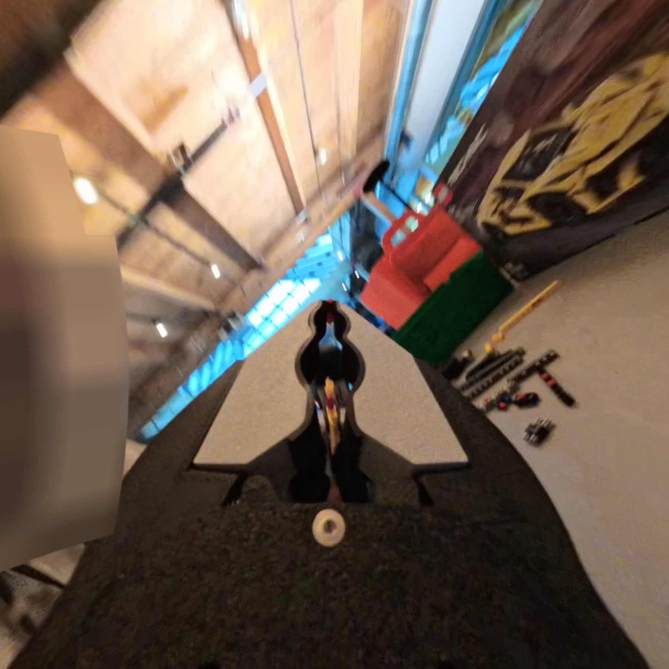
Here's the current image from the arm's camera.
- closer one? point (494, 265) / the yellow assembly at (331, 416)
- The yellow assembly at (331, 416).
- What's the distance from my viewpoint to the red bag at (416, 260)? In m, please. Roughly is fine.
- Approximately 0.80 m.
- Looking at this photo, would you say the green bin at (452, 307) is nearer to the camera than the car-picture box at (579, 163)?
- No.
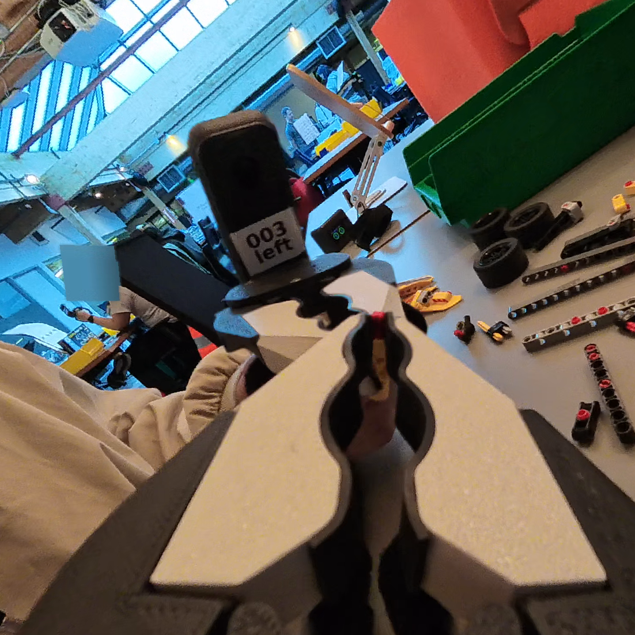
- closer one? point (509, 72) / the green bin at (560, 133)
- The green bin at (560, 133).
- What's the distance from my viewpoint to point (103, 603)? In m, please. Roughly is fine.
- Approximately 0.06 m.
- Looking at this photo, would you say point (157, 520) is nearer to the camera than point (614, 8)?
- Yes.
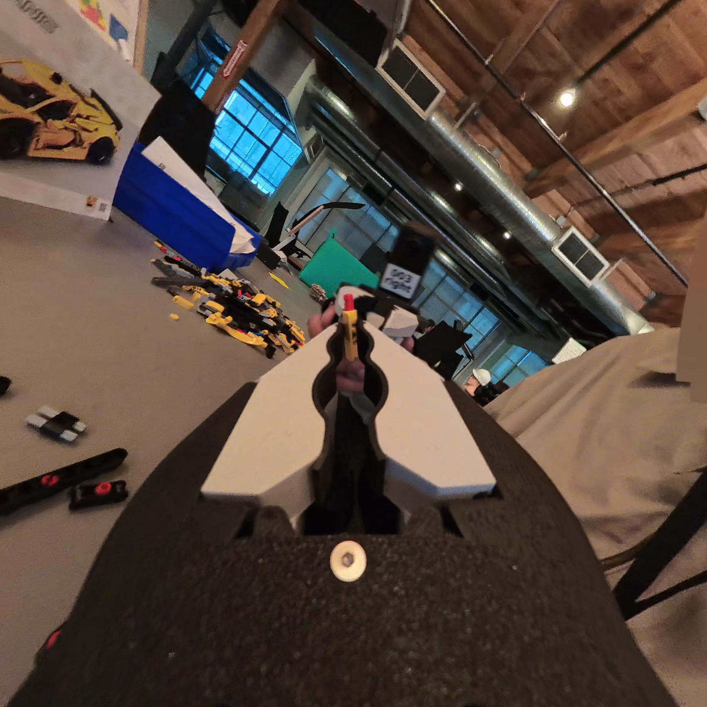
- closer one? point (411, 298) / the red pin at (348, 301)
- The red pin at (348, 301).
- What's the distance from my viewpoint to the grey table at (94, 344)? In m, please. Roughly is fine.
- Approximately 0.23 m.
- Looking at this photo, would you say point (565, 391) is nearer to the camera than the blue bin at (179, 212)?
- Yes.
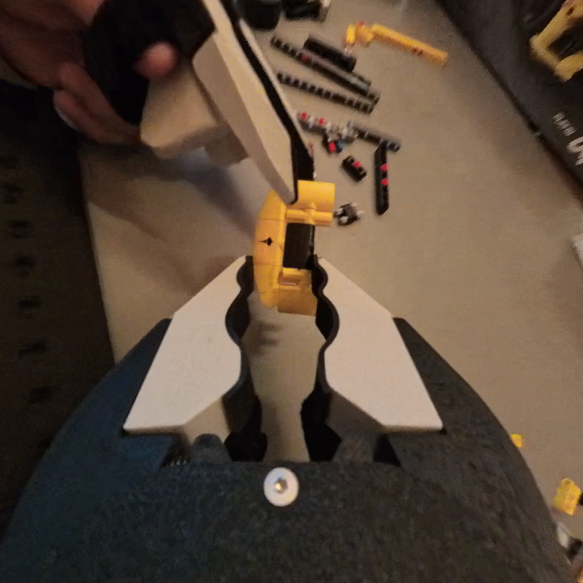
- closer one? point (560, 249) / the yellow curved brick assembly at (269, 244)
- The yellow curved brick assembly at (269, 244).
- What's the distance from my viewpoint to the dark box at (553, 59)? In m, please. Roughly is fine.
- Approximately 0.34 m.
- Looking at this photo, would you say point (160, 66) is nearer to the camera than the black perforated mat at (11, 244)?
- Yes.
